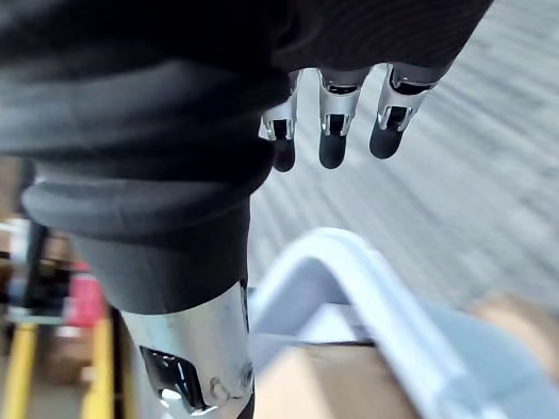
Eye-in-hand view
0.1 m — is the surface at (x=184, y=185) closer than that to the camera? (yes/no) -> yes
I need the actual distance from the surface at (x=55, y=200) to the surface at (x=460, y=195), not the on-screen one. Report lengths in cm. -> Roughly 81.7 cm in a straight line.
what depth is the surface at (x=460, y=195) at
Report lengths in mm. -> Estimated at 735 mm.
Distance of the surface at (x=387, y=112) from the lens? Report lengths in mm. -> It's roughly 160 mm from the lens.
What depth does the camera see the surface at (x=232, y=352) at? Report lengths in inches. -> The camera is 2.8 in from the surface at (x=232, y=352).
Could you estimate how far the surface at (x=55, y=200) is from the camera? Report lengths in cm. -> It's 5.1 cm away.
